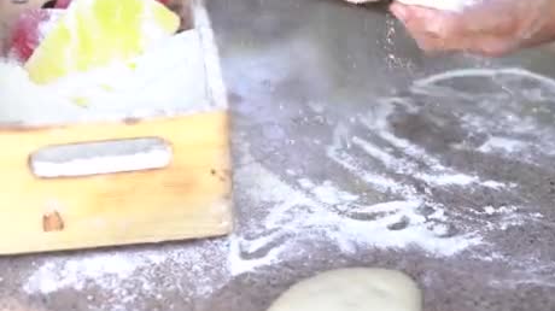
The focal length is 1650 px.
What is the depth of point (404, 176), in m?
1.395
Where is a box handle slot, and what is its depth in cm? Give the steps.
Location: (100, 158)
Endpoints: (28, 163), (171, 152)
Span in the image = √((171 − 28)² + (163 − 152)²) = 143 px
Physical span ≈ 10.8 cm
Distance from the camera = focal length × physical span / span in the image = 1650 × 10.8 / 143 = 124.6 cm
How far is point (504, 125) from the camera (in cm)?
148.0
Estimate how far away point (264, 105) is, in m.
1.516
